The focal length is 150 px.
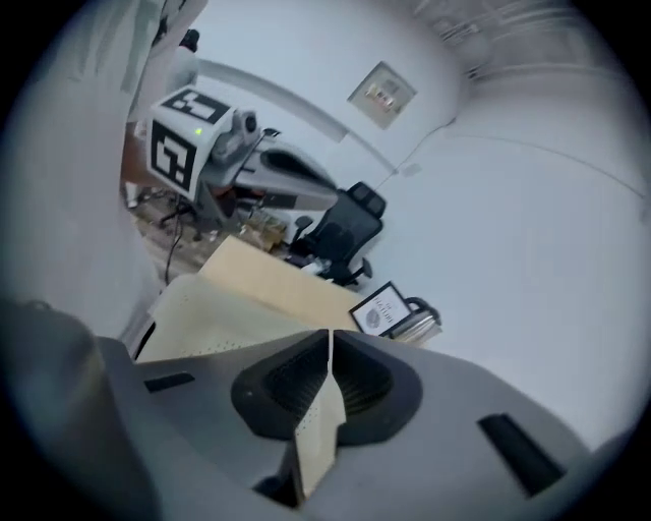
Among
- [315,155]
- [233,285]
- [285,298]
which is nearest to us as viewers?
[233,285]

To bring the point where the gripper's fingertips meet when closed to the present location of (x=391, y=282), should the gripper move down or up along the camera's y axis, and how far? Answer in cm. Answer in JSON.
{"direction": "down", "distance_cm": 3.5}

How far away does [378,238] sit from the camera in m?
1.25

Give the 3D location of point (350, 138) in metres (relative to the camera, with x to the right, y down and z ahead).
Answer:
(0.212, -1.074, 1.182)

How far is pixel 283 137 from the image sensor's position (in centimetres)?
117.9

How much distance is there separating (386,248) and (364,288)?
35.7 cm

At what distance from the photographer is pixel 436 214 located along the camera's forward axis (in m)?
0.89

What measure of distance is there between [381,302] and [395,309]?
0.05 metres

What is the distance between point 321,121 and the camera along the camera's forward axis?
1099mm

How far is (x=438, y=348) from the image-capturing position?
58.0 centimetres

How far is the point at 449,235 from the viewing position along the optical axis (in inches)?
30.00

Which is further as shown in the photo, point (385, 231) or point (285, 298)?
point (385, 231)

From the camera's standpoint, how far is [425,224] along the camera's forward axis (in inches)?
37.23

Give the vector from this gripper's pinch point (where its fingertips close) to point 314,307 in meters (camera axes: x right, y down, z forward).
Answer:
(-0.034, 0.117, 0.385)

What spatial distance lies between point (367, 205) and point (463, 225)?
68.5 cm

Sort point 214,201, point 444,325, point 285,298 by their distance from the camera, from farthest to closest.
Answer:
point 444,325, point 285,298, point 214,201

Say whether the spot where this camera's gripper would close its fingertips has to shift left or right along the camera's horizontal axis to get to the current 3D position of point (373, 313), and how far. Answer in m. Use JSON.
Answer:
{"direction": "right", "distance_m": 0.173}

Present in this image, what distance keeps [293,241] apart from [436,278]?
3.155 feet

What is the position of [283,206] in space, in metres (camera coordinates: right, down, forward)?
(-0.043, -0.050, 0.143)

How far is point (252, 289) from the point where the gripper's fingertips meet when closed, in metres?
0.36

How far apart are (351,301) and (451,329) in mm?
520

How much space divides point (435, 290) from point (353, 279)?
0.57 m

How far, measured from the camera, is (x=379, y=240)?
4.052 ft

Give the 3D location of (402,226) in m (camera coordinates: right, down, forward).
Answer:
(0.584, -0.236, 1.107)

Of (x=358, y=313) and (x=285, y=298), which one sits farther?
(x=358, y=313)

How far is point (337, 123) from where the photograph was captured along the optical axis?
1.10 metres

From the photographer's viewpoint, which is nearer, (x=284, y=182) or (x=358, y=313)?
(x=284, y=182)
